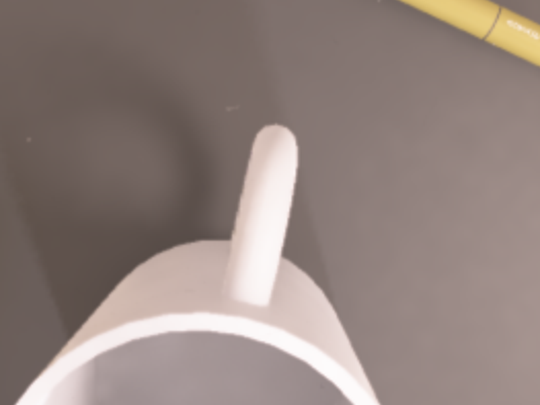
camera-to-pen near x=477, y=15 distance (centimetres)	25.9
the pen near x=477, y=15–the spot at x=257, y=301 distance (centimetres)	12.7
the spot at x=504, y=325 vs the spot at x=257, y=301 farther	spot at x=504, y=325
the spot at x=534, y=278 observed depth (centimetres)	27.6
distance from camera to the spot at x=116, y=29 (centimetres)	26.7
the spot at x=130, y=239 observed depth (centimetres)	27.2
